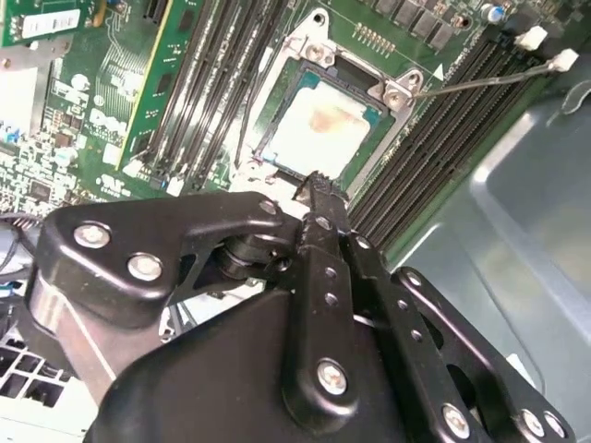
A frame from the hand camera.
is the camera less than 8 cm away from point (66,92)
No.

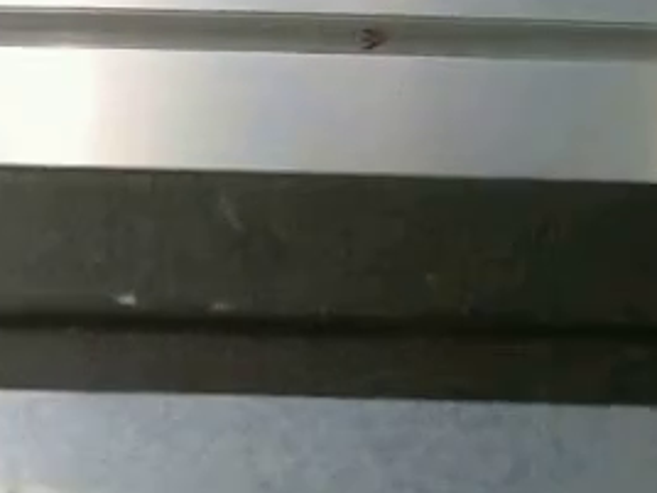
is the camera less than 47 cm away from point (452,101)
Yes.

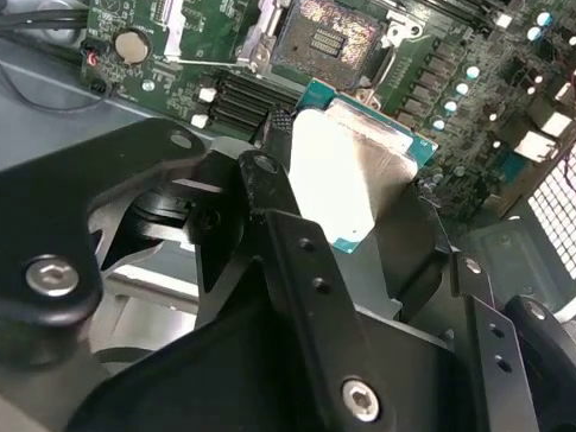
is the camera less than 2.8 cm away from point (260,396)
No.

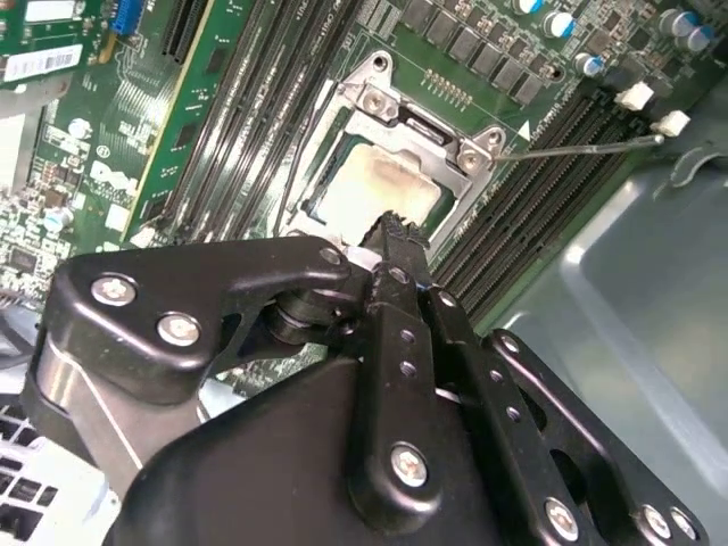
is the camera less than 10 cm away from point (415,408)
Yes.

